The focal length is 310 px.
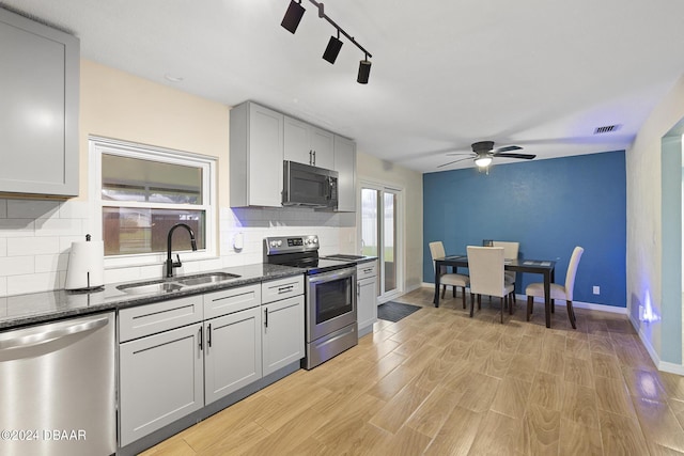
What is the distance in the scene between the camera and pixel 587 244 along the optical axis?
189 inches

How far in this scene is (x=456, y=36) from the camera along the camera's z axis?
1.87 meters

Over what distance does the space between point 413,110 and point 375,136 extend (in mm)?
880

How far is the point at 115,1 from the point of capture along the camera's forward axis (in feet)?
5.19

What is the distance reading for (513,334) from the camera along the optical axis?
3680 mm

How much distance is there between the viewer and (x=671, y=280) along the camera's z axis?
2.75 metres

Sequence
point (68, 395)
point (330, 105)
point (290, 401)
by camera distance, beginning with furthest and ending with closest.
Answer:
point (330, 105)
point (290, 401)
point (68, 395)

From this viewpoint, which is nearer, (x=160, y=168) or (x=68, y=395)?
(x=68, y=395)

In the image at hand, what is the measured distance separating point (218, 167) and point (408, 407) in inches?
103

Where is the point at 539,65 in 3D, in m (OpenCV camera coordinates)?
(1.42, -1.17, 2.21)

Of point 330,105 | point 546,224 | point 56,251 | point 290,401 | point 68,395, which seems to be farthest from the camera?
point 546,224

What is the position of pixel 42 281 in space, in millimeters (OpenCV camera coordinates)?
(-1876, 334, 1916)

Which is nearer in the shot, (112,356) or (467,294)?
(112,356)

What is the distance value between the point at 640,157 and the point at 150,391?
5.26 meters

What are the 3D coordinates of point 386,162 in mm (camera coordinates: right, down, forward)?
(773, -1136, 5332)

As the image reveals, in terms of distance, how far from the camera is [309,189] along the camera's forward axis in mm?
3322

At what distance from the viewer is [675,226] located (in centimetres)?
270

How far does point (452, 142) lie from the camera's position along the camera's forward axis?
4.19 metres

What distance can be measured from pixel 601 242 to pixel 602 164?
46.7 inches

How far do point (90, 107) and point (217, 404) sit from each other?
2.28 metres

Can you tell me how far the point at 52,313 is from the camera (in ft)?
4.85

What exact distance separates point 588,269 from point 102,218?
6189mm
